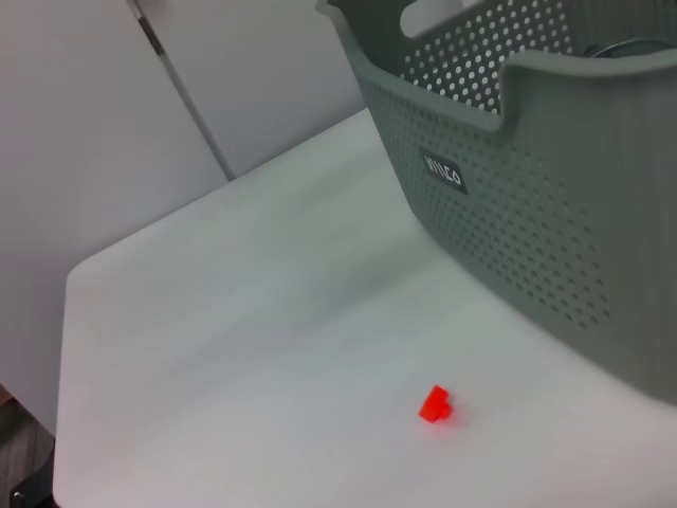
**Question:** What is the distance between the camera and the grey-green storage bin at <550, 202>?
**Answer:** 29.7 cm

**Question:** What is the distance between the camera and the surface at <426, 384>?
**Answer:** 40.4 cm

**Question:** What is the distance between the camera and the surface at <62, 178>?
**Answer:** 73.2 cm

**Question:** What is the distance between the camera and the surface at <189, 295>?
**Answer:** 61.2 cm

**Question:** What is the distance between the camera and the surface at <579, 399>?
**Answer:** 35.1 cm

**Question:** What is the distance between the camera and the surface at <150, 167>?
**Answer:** 75.8 cm

